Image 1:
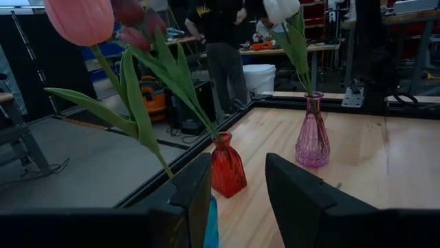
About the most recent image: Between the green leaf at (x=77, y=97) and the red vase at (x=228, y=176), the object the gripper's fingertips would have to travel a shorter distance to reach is the green leaf.
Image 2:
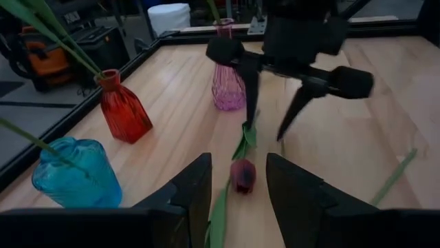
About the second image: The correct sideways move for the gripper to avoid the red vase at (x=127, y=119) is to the right.
